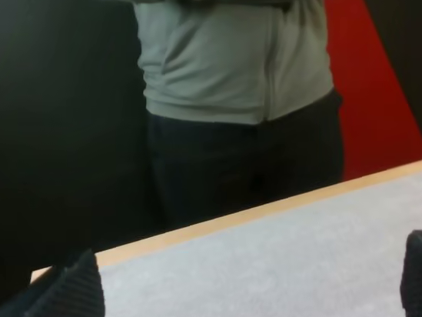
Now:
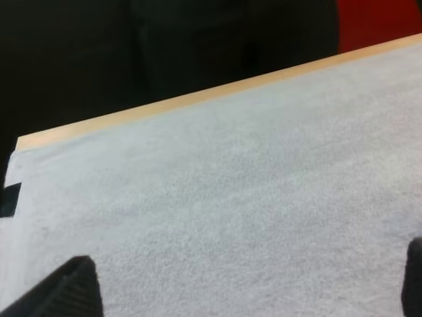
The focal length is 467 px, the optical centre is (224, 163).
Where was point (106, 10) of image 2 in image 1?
[124, 136]
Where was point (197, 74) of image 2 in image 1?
[209, 196]
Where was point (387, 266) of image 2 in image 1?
out of view
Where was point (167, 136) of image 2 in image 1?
[185, 272]
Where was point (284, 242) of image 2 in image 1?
out of view
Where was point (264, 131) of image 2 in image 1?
[279, 270]
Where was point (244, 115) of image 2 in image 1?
[259, 250]
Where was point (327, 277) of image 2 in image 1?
out of view
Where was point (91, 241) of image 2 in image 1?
out of view
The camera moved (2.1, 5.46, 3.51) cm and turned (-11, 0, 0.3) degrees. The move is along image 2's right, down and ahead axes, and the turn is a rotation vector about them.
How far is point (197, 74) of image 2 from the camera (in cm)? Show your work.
Match in image 1: (209, 196)
Lens distortion: small
Without the rotation = (209, 196) rotated by (11, 0, -0.3) degrees = (209, 106)
Parallax in y = 106 − 74 = 32 px
Pixels from centre = 106 − 163 = -57 px
Depth = (focal length × move down − pixels from centre × move ahead) / parallax = (467 × 5.46 − (-57) × 3.51) / 32 = (2549.82 − (-200.07)) / 32 = 2749.89 / 32 = 85.9 cm
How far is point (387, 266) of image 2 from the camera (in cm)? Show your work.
Match in image 1: out of view, so can't triangulate
Depth ≈ 37.0 cm
